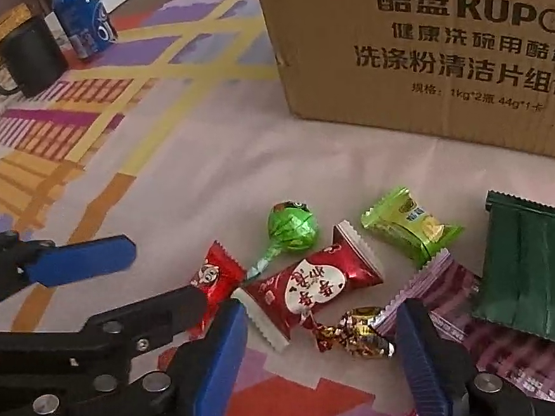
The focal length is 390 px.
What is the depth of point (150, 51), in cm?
39.1
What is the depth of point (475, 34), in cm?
16.0
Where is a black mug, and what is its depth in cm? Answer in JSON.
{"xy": [31, 52], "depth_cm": 38.2}
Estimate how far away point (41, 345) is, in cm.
9.0
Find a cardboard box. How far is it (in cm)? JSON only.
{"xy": [517, 9], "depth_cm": 14.1}
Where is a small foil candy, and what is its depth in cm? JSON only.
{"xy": [394, 219], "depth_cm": 18.2}
